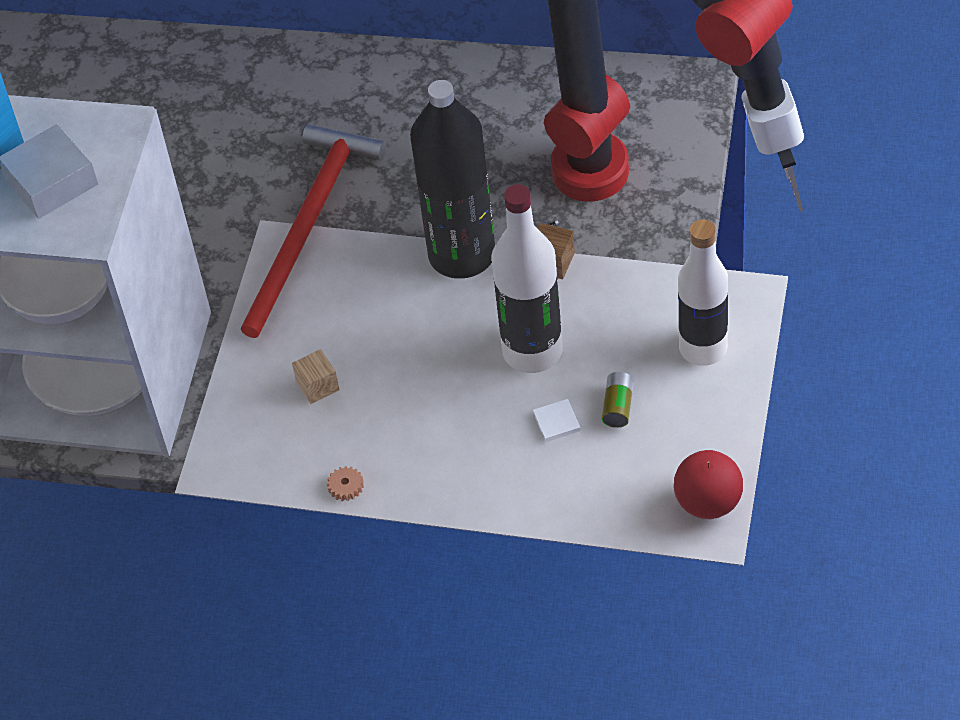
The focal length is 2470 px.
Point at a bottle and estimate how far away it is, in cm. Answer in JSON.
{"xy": [703, 299], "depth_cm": 293.9}
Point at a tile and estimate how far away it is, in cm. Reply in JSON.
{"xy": [556, 420], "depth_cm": 300.6}
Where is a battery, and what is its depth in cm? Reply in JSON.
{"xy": [617, 399], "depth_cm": 298.8}
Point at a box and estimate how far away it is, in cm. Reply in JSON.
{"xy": [48, 171], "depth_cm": 274.8}
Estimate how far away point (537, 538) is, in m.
2.92
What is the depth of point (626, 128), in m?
3.29
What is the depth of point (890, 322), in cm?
414.1
